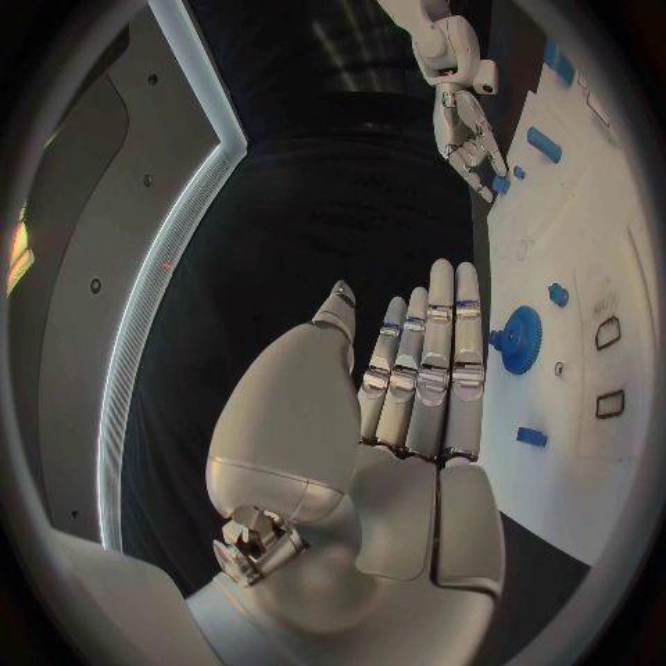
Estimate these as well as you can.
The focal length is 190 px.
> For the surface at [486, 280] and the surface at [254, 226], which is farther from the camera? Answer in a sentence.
Seen from the camera, of the surface at [486, 280] and the surface at [254, 226] the further one is the surface at [254, 226].
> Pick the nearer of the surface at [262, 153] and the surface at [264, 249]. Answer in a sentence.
Out of the surface at [262, 153] and the surface at [264, 249], closest to the camera is the surface at [264, 249].
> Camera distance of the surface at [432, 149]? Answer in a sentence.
From the lens, the surface at [432, 149] is about 757mm away.
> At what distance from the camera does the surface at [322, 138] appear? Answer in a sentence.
In this image, the depth of the surface at [322, 138] is roughly 955mm.
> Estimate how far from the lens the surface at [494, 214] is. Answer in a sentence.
The camera sees the surface at [494, 214] at a depth of 249mm.
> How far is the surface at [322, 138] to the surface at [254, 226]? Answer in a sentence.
Going straight from the surface at [322, 138] to the surface at [254, 226] covers 669mm.
